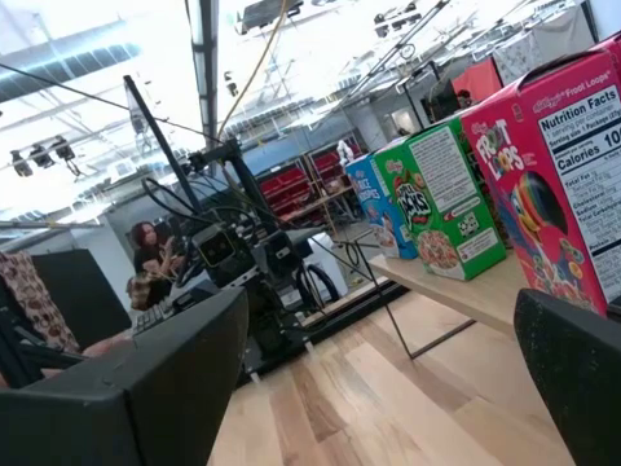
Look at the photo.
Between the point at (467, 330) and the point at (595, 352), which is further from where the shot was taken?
The point at (467, 330).
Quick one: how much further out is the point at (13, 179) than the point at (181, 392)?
Around 3.971 m.
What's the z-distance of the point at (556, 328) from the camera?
Around 0.084 m.
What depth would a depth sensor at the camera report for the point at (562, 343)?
Around 0.082 m.
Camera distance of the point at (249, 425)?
Around 0.604 m.
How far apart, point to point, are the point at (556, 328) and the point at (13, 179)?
Around 4.852 m.
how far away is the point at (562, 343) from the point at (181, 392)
Around 0.075 m.
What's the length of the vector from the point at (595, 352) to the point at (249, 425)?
Around 0.605 m.
